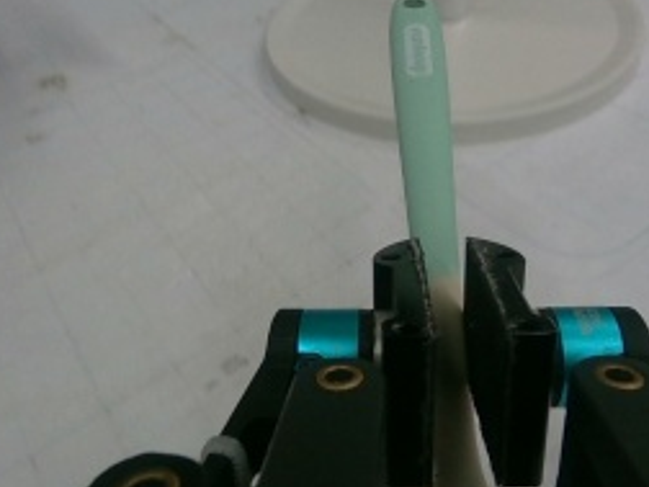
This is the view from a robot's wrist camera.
Prompt: I'm checking: point [124, 429] further than 8 centimetres from the camera?
Response: yes

Prompt: Can you tell how far point [531, 359] is from the camera? [centimeters]
Response: 7.2 centimetres

Prompt: How far is it from point [531, 359] over to point [194, 135]? [centimeters]
Response: 24.0 centimetres

Prompt: What's the distance from my viewpoint to point [63, 470]? [centimeters]
Response: 17.0 centimetres

Prompt: So how far away from us is point [194, 135] in this picture? [centimeters]
Response: 28.4 centimetres

Prompt: the depth at point [117, 42]? [centimeters]
Response: 37.0 centimetres

Prompt: For my depth test, please say which of point [106, 86] and point [596, 91] is the farther object.
Response: point [106, 86]

